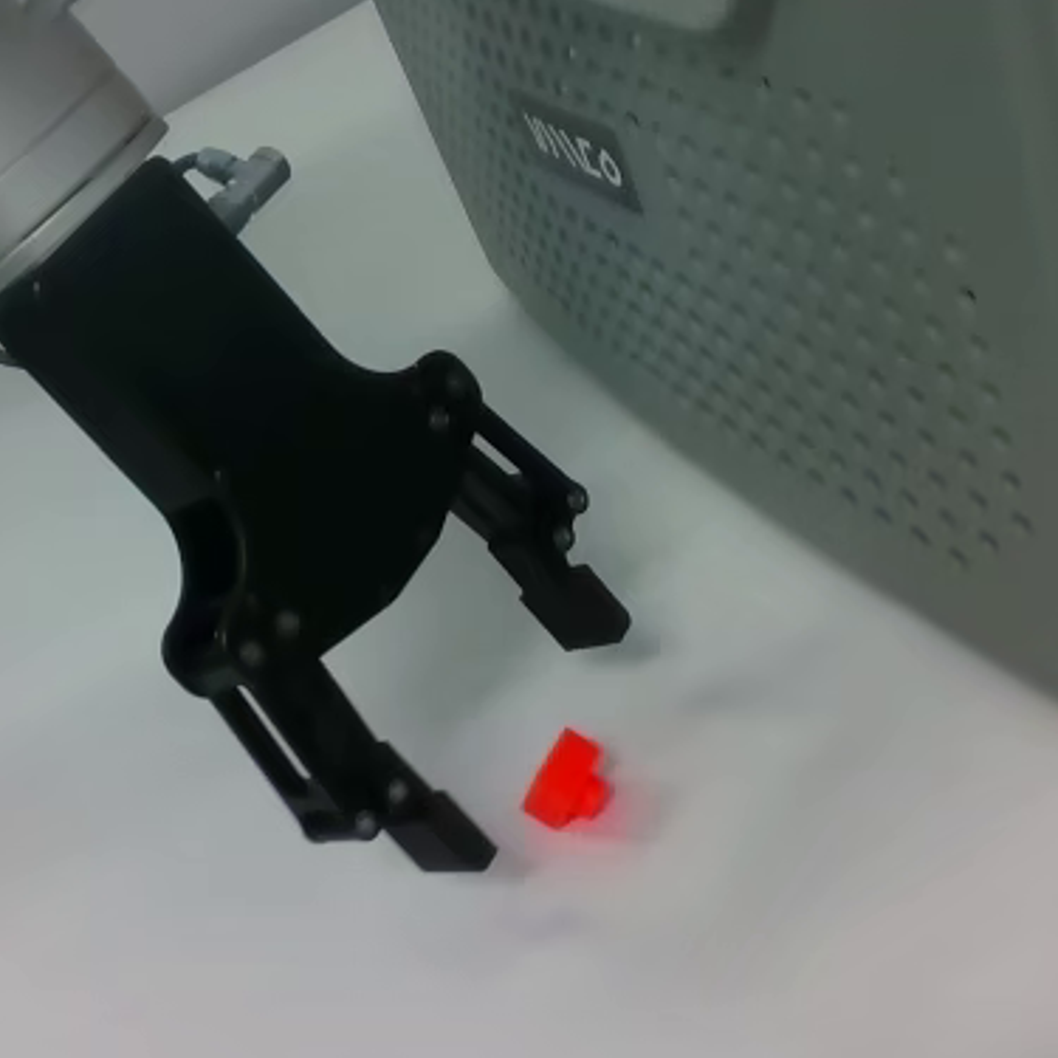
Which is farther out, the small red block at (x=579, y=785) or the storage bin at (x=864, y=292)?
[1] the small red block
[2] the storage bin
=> [1] the small red block
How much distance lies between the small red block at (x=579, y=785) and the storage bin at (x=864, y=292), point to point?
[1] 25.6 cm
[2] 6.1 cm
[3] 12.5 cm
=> [3] 12.5 cm
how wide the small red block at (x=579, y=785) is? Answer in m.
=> 0.015 m
